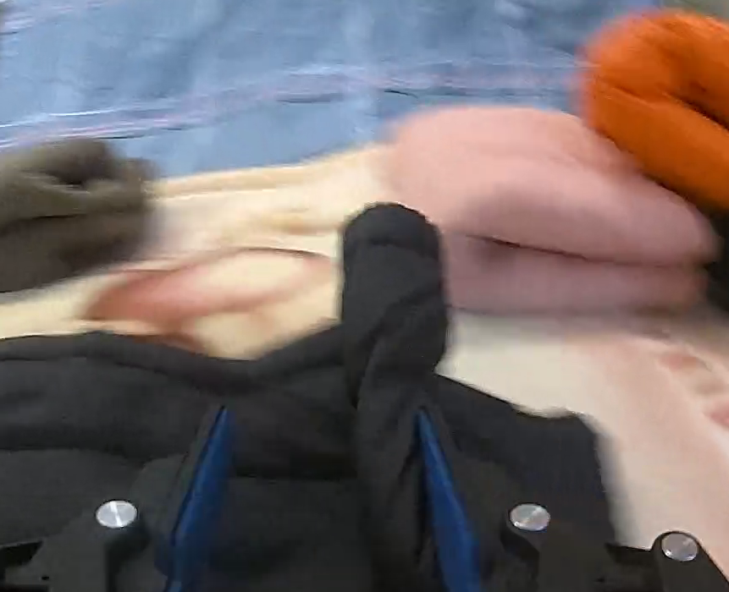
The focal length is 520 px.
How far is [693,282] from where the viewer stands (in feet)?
1.081

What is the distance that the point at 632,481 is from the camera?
21.3cm

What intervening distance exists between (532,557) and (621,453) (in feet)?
0.628

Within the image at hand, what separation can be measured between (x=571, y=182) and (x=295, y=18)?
79.9cm

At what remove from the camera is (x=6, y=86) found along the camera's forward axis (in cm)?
92.4

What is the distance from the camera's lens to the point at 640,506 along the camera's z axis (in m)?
0.201

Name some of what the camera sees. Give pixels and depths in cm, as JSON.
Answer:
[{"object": "black jacket", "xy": [62, 424], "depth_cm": 17.5}]

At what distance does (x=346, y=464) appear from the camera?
18.2 centimetres

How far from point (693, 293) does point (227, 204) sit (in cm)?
53.8

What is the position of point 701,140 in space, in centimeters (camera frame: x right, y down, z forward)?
(21.5, -9.5, 26.9)

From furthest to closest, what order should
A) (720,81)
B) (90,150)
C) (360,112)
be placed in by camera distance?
1. (360,112)
2. (90,150)
3. (720,81)

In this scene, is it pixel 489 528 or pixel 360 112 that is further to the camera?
pixel 360 112

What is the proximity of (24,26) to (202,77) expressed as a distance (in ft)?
1.712

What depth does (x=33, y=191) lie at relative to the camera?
0.392 m

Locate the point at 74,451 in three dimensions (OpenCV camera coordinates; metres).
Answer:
(-0.108, 0.060, 0.168)

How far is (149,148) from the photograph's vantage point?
0.892 m

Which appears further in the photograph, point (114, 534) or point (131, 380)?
point (131, 380)

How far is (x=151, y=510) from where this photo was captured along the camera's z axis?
78 mm
